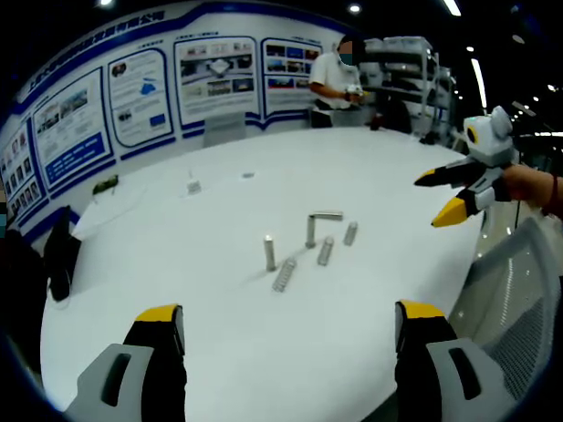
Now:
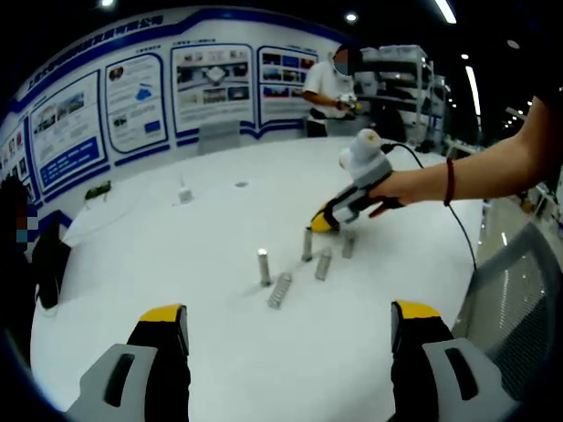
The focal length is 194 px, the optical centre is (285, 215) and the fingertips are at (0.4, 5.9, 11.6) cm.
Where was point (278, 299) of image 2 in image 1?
[283, 283]
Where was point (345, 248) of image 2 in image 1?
[347, 235]
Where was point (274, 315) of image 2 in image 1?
[278, 300]
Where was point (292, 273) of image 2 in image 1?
[296, 259]
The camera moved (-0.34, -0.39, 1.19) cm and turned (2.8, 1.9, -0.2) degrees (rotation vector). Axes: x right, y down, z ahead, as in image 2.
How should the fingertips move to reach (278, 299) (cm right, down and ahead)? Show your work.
Match in image 1: (283, 283)
Lens distortion: small
Corrected for the turn = (283, 283) rotated by (-2.8, -1.9, 0.2) degrees = (276, 294)
Disparity in y = 294 − 299 = -5 px, too small to triangulate
Depth ≈ 23.2 cm
Right of the camera ≈ -1.0 cm
Down from the camera ≈ 10.7 cm
From the fingertips = (right, down, depth) − fingertips = (-1.0, 10.7, 23.2) − (0.4, 5.9, 11.6) = (-1.4, 4.8, 11.6) cm
Would closing now pinch that exact spot? no
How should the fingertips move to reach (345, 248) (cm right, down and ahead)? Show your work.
Match in image 1: (347, 235)
Lens distortion: small
Corrected for the turn = (347, 235) rotated by (-2.8, -1.9, 0.2) degrees = (340, 245)
Disparity in x = 340 − 345 = -5 px, too small to triangulate
Depth ≈ 30.9 cm
Right of the camera ≈ 9.9 cm
Down from the camera ≈ 5.5 cm
From the fingertips = (right, down, depth) − fingertips = (9.9, 5.5, 30.9) − (0.4, 5.9, 11.6) = (9.5, -0.4, 19.3) cm
Would closing now pinch that exact spot? no
